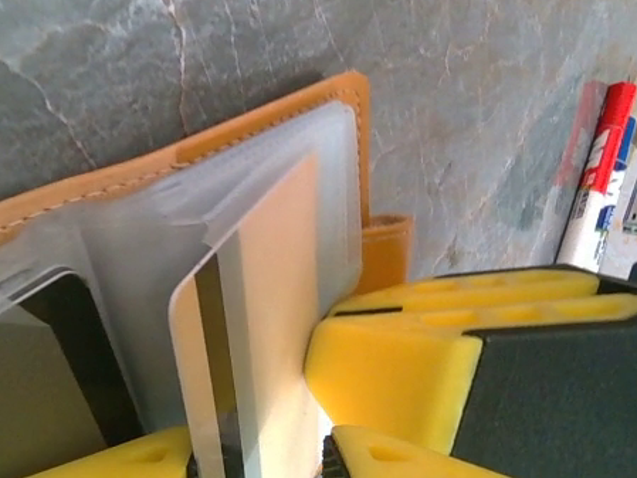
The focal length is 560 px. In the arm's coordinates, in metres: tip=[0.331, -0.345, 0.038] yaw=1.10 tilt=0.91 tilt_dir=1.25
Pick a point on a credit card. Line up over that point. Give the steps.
Credit card: pixel (274, 285)
Where the gripper would land: (246, 439)
Gap right in the image ≈ 0.012 m
Gap up in the image ≈ 0.024 m
Image right, in the arm's axes = (cos(yaw), sin(yaw)) = (cos(1.10), sin(1.10)) = (0.454, 0.891)
Image up, in the arm's axes = (-sin(yaw), cos(yaw)) = (-0.891, 0.454)
Move = gap right * image right + gap up * image up = 0.012 * (0.454, 0.891) + 0.024 * (-0.891, 0.454) = (-0.016, 0.022) m
Goal = tip + move = (0.331, -0.345) + (-0.016, 0.022) = (0.315, -0.323) m
Length of the move = sqrt((-0.016)^2 + 0.022^2) = 0.027 m
Lined up to begin with (within 0.02 m)? 0.027 >= 0.02, so no
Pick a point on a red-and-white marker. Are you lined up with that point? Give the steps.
Red-and-white marker: pixel (600, 172)
Where the gripper would land: (246, 439)
Gap right in the image ≈ 0.342 m
Gap up in the image ≈ -0.013 m (measured parallel to the ground, though from here the point appears above the landing spot)
Image right, in the arm's axes = (cos(yaw), sin(yaw)) = (cos(1.10), sin(1.10)) = (0.454, 0.891)
Image up, in the arm's axes = (-sin(yaw), cos(yaw)) = (-0.891, 0.454)
Move = gap right * image right + gap up * image up = 0.342 * (0.454, 0.891) + (-0.013) * (-0.891, 0.454) = (0.167, 0.299) m
Goal = tip + move = (0.331, -0.345) + (0.167, 0.299) = (0.498, -0.046) m
Length of the move = sqrt(0.167^2 + 0.299^2) = 0.342 m
Lined up (within 0.02 m)? 0.342 >= 0.02, so no
